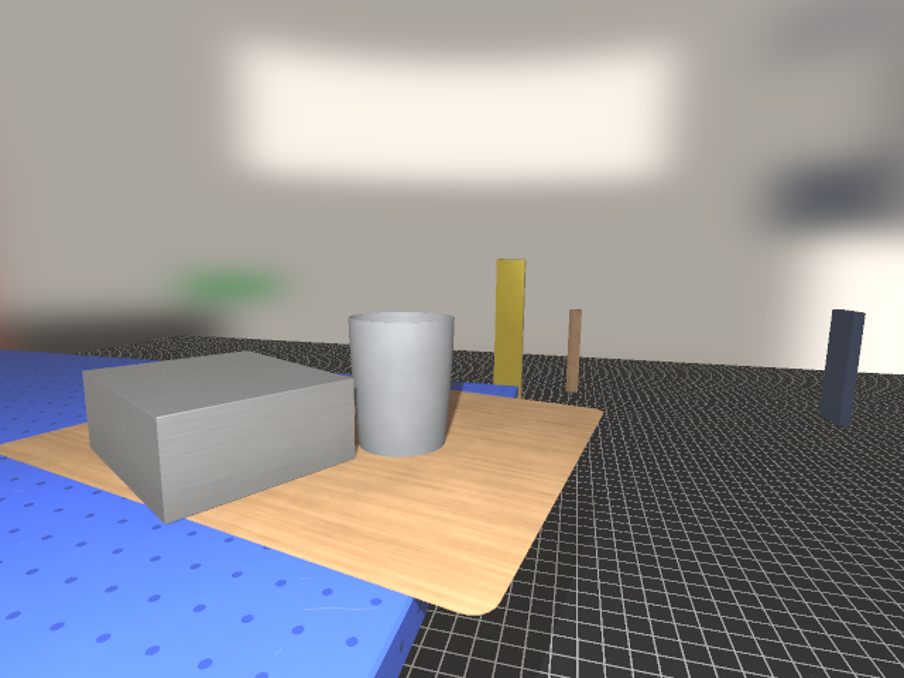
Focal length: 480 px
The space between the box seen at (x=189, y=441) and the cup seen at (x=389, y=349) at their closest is 1.2 cm.
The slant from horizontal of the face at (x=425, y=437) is 85°.
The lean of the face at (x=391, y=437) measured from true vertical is 5°.
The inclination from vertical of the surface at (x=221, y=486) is 0°.
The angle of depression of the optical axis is 8°.
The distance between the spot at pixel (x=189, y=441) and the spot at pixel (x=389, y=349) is 16.3 cm.
